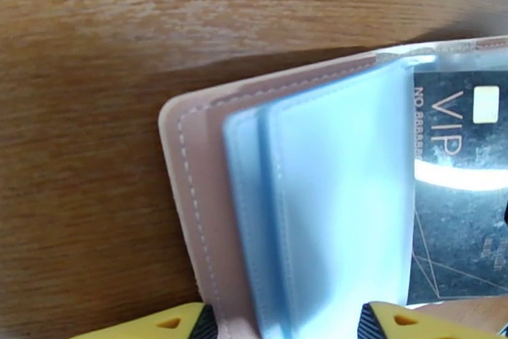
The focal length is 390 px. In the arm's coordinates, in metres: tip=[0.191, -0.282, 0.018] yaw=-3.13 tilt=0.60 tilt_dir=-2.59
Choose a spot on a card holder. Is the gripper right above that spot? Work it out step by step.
Card holder: at (320, 158)
Going straight down, the gripper lands at: (293, 306)
Gap right in the image ≈ 0.006 m
Gap up in the image ≈ 0.040 m
Image right, in the arm's axes = (cos(yaw), sin(yaw)) = (cos(-3.13), sin(-3.13)) = (-1.000, -0.012)
Image up, in the arm's axes = (-sin(yaw), cos(yaw)) = (0.012, -1.000)
Move = gap right × image right + gap up × image up = 0.006 × (-1.000, -0.012) + 0.040 × (0.012, -1.000) = (-0.006, -0.040) m
New position = tip + move = (0.191, -0.282) + (-0.006, -0.040) = (0.185, -0.322) m
Distance to move = √((-0.006)² + (-0.040)²) = 0.040 m
Lined up (within 0.02 m)? 0.040 ≥ 0.02, so no
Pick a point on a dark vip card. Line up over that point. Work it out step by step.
Dark vip card: at (486, 125)
Going straight down, the gripper lands at: (293, 306)
Gap right in the image ≈ 0.057 m
Gap up in the image ≈ 0.045 m
Image right, in the arm's axes = (cos(yaw), sin(yaw)) = (cos(-3.13), sin(-3.13)) = (-1.000, -0.012)
Image up, in the arm's axes = (-sin(yaw), cos(yaw)) = (0.012, -1.000)
Move = gap right × image right + gap up × image up = 0.057 × (-1.000, -0.012) + 0.045 × (0.012, -1.000) = (-0.056, -0.046) m
New position = tip + move = (0.191, -0.282) + (-0.056, -0.046) = (0.135, -0.328) m
Distance to move = √((-0.056)² + (-0.046)²) = 0.072 m
Already lined up (within 0.02 m)? 0.072 ≥ 0.02, so no
